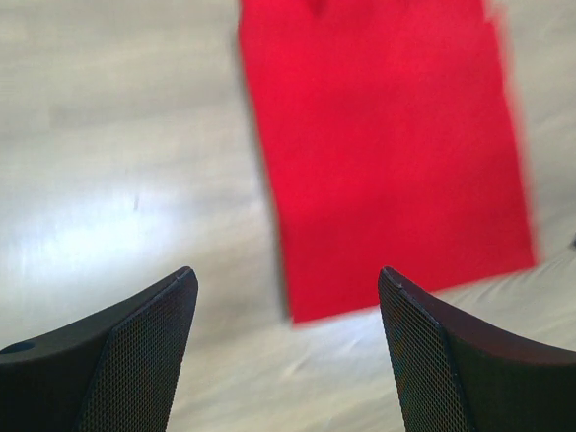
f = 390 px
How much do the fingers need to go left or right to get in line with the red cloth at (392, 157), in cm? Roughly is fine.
8 cm to the right
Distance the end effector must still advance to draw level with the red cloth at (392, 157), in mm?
148 mm
